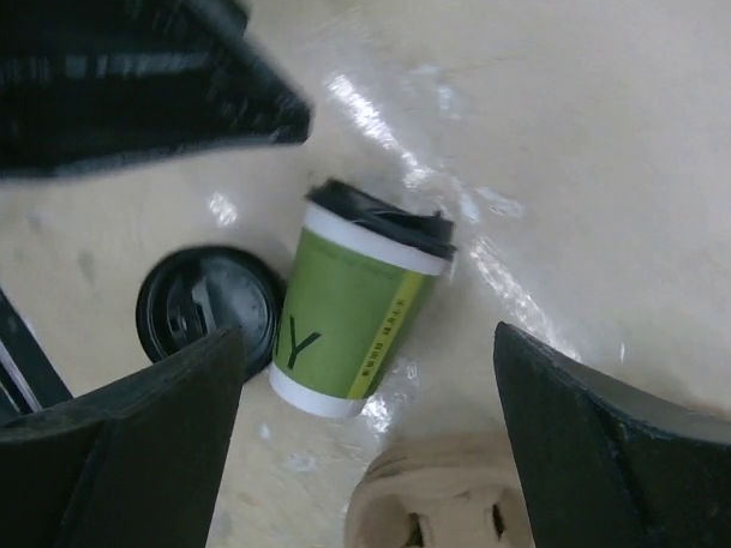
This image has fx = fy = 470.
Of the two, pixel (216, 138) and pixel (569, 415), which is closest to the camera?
Pixel (569, 415).
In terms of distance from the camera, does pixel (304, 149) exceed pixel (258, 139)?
Yes.
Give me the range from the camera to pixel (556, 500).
About 9.8 cm.
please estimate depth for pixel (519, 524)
About 24.1 cm.
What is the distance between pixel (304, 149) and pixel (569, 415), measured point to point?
About 27.3 cm.
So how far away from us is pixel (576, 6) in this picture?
About 29.5 cm.
